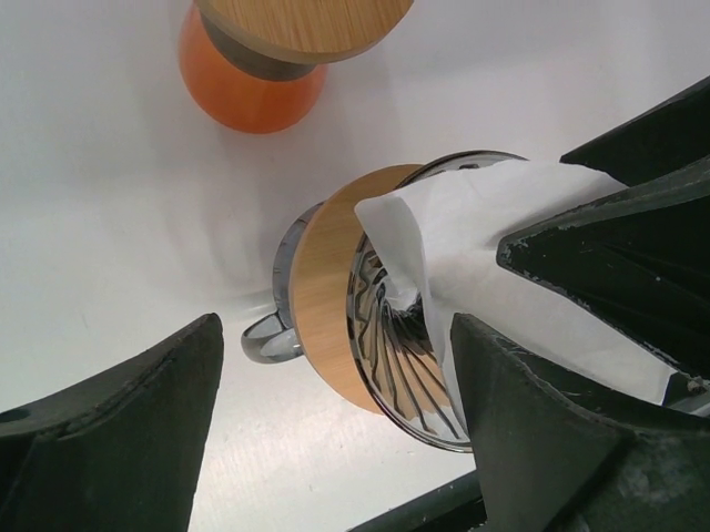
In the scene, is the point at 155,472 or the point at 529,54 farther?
the point at 529,54

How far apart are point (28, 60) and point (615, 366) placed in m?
0.325

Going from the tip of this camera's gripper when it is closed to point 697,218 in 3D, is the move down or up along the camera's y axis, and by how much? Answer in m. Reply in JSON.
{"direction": "up", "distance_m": 0.031}

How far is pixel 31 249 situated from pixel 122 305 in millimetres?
58

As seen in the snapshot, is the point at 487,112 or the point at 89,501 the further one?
the point at 487,112

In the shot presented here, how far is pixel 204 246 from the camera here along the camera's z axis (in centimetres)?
29.5

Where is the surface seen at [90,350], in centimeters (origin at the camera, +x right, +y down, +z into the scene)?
(-15.6, 5.0, 27.4)

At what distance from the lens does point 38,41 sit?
26.1 centimetres

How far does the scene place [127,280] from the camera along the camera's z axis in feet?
0.918

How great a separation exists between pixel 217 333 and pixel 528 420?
0.092 metres

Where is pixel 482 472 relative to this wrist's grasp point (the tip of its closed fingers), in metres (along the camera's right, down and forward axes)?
(0.038, 0.034, -0.028)

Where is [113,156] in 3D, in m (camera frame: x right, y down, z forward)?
(-0.142, -0.064, 0.276)

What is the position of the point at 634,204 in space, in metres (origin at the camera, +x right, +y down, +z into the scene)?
(0.079, -0.017, 0.136)

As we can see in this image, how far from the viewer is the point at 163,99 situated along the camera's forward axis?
0.933ft

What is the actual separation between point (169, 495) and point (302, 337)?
114mm

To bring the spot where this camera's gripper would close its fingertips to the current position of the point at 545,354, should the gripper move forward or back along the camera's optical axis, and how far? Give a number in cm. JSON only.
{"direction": "forward", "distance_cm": 2.2}

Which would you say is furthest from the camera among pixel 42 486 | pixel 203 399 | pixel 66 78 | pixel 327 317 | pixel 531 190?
pixel 66 78

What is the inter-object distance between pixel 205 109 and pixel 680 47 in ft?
1.359

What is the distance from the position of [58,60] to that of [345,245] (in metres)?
0.204

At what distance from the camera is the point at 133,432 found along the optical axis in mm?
84

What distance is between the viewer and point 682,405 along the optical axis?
43.6 centimetres

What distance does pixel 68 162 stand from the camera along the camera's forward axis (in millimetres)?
268

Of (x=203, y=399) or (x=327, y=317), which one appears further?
(x=327, y=317)

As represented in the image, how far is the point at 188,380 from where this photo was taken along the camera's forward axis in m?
0.114

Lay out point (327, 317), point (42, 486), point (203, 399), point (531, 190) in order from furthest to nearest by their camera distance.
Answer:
point (327, 317) > point (531, 190) > point (203, 399) > point (42, 486)

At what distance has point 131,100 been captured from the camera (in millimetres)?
278

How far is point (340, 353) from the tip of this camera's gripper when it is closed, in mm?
72
